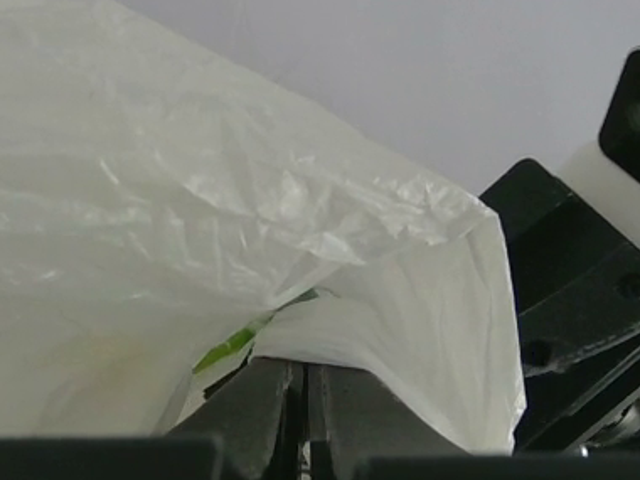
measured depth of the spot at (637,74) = 202 mm
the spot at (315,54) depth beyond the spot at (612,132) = 419 mm
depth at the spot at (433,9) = 628 mm
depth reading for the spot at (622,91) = 209 mm
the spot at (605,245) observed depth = 195 mm
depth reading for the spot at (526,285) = 200 mm
